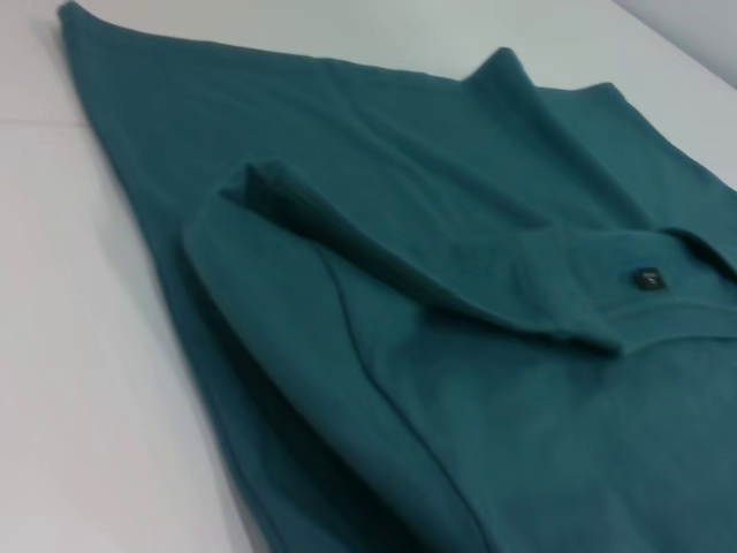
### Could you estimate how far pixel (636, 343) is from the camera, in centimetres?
About 36.2 cm.

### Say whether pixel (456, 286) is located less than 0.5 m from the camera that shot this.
Yes.

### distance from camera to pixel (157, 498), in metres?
It's roughly 0.212 m from the lens.

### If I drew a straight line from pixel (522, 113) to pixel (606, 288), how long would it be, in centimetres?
Somewhere around 19.3 cm.

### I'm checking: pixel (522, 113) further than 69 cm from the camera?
No.

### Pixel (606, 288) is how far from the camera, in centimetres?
Close to 39.6 cm.

